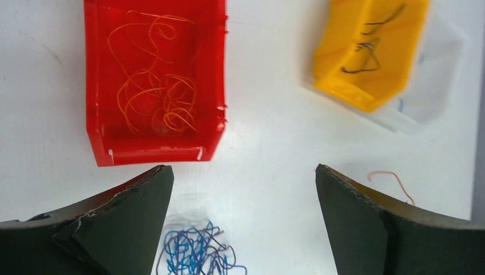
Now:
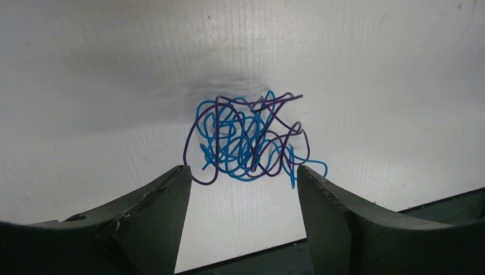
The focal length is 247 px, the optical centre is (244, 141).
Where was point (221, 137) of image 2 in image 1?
[179, 252]
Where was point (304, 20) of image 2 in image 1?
[228, 183]
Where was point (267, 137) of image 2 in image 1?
[207, 252]
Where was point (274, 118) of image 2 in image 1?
[212, 239]
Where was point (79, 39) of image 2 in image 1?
hidden
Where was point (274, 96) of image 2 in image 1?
[212, 225]
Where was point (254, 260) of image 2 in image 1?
out of view
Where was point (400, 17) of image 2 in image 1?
[282, 178]
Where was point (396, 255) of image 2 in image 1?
on the gripper
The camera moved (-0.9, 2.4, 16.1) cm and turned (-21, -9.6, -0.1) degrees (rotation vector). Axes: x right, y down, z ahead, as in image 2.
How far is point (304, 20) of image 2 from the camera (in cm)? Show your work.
Match in image 1: (228, 183)
Lens distortion: small
Without the rotation = (228, 183) rotated by (21, 9.6, 0.1) degrees = (270, 91)
Shift in y = 91 − 20 = 71 px
Pixels from centre = 91 − 141 = -50 px
Depth = (focal length × move down − pixels from centre × move ahead) ÷ shift = (247 × 2.4 − (-50) × 16.1) ÷ 71 = (592.8 − (-805)) ÷ 71 = 1397.8 ÷ 71 = 19.7 cm
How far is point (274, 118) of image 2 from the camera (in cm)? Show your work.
Match in image 1: (212, 239)
Lens distortion: small
Without the rotation = (212, 239) rotated by (21, 9.6, 0.1) degrees = (255, 143)
Shift in y = 143 − 118 = 25 px
Pixels from centre = 143 − 141 = 2 px
Depth = (focal length × move down − pixels from centre × move ahead) ÷ shift = (247 × 2.4 − 2 × 16.1) ÷ 25 = (592.8 − 32.2) ÷ 25 = 560.6 ÷ 25 = 22.4 cm
